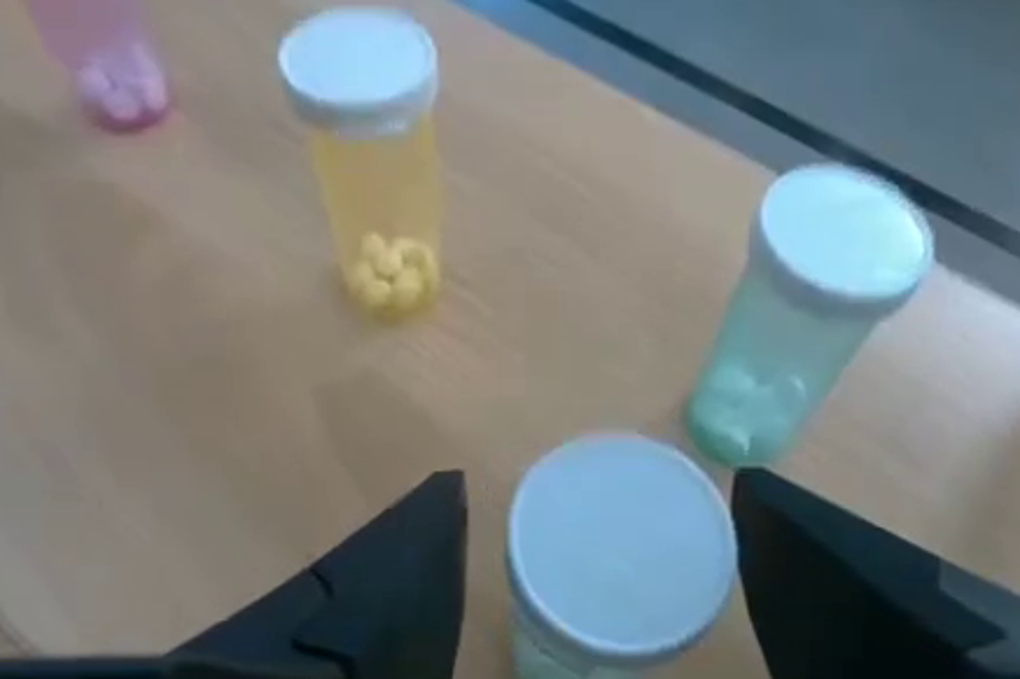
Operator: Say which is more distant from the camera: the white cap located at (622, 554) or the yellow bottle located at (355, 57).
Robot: yellow bottle
